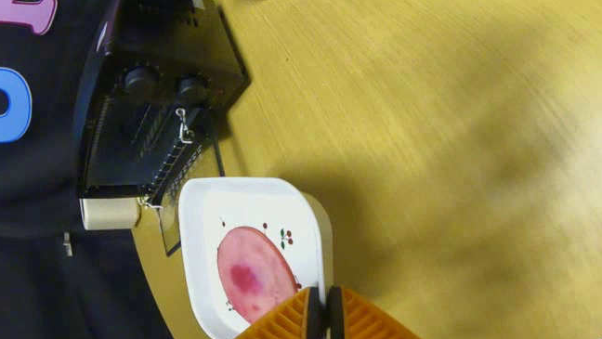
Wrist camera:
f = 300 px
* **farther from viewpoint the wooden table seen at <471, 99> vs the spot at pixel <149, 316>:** spot at pixel <149, 316>
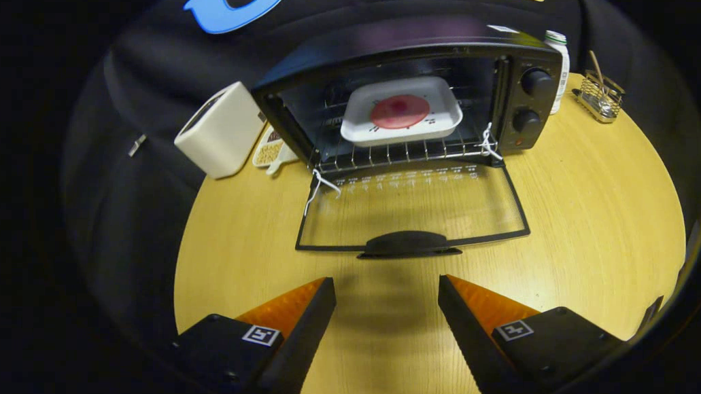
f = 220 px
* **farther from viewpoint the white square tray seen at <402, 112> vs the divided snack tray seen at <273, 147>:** divided snack tray
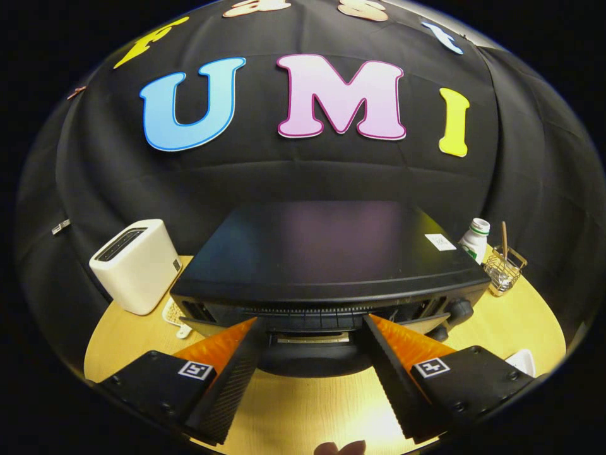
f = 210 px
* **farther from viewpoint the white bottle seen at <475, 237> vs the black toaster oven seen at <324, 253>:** white bottle
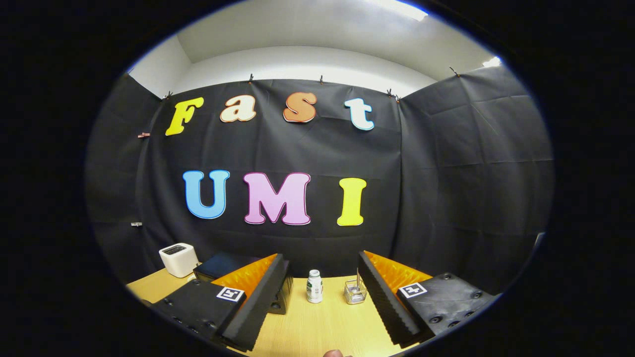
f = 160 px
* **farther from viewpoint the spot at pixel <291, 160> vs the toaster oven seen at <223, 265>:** spot at pixel <291, 160>
